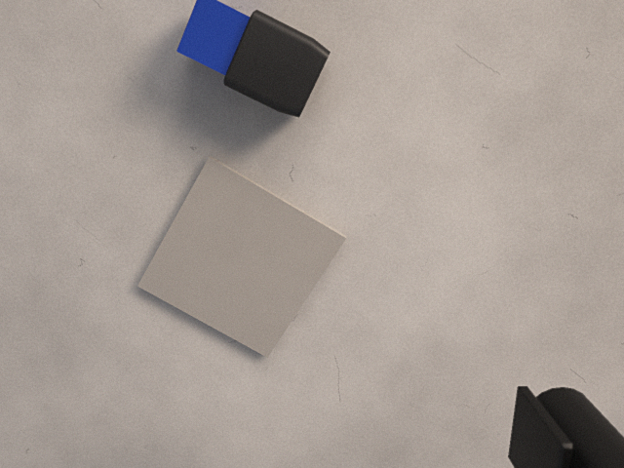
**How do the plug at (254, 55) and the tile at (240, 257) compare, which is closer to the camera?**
The plug.

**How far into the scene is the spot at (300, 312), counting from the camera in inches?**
7.7 in.

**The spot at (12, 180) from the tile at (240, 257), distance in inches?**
3.2 in.

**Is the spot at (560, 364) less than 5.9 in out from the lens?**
Nope.

